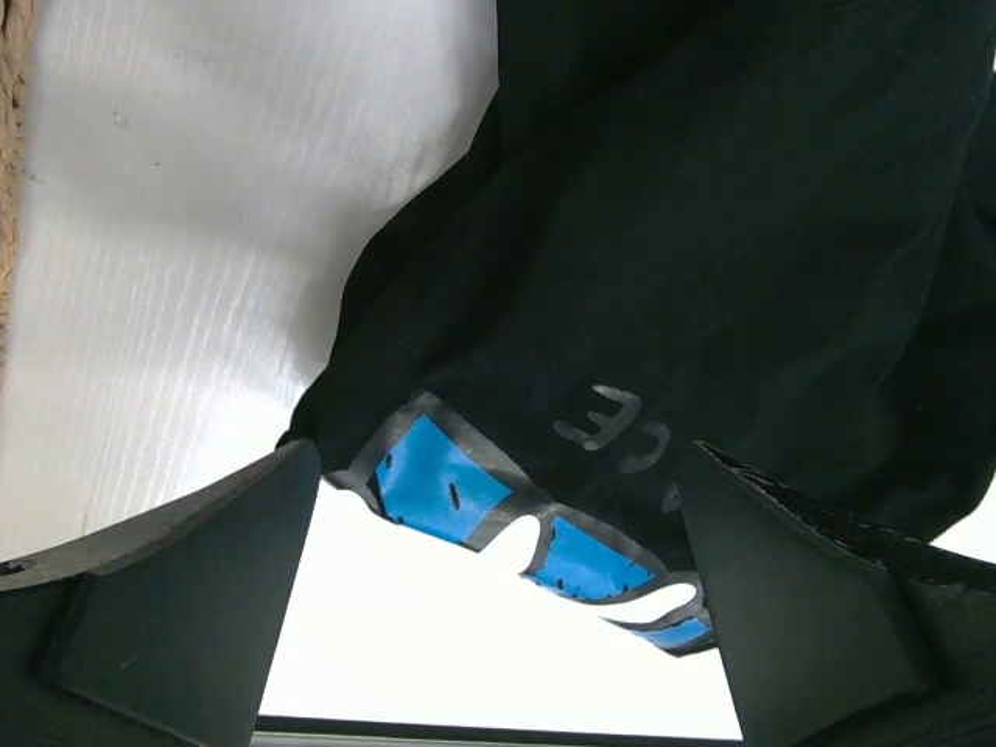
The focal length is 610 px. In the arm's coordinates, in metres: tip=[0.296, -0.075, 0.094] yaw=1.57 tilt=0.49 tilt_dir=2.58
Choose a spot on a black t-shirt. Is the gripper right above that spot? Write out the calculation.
Black t-shirt: pixel (710, 226)
Going straight down, the gripper lands at: (455, 371)
Gap right in the image: about 0.076 m
Gap up in the image: about 0.043 m
Image right, in the arm's axes = (cos(yaw), sin(yaw)) = (cos(1.57), sin(1.57)) = (0.001, 1.000)
Image up, in the arm's axes = (-sin(yaw), cos(yaw)) = (-1.000, 0.001)
Move = gap right * image right + gap up * image up = 0.076 * (0.001, 1.000) + 0.043 * (-1.000, 0.001) = (-0.043, 0.076) m
New position = tip + move = (0.296, -0.075) + (-0.043, 0.076) = (0.253, 0.001) m
Distance to move = sqrt((-0.043)^2 + 0.076^2) = 0.087 m
Lined up (within 0.02 m)? 0.087 >= 0.02, so no
